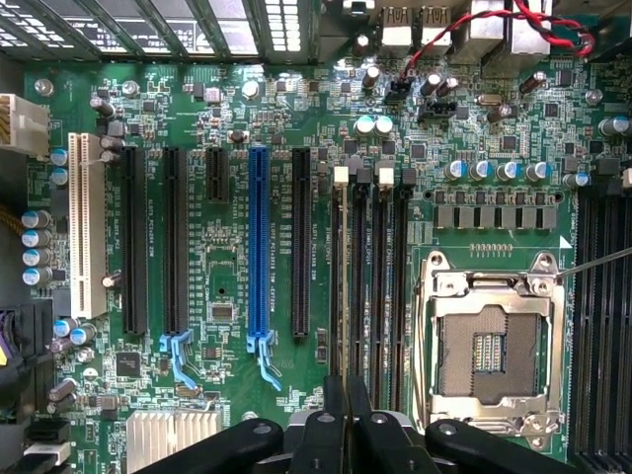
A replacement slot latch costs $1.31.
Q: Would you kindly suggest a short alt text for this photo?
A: Gripper above a green computer motherboard
Q: If you measured straight from the open socket seen at column 492, row 351 to the white end clip seen at column 340, row 176 with a ruler, what would you get? [cm] Tell me briefly.
A: I get 11.8 centimeters.
Q: Distance of pixel column 512, row 90 from the lens? [cm] Tell me briefly.
A: Maybe 19.4 centimeters.
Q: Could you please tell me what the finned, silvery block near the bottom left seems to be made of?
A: Metal
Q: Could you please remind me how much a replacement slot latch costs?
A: $1.31
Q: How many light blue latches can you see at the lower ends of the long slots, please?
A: Two
Q: I'm wondering how far pixel column 512, row 90 is from the blue connector seen at column 260, row 247. [cm] Tell me briefly.
A: ~14.8 centimeters
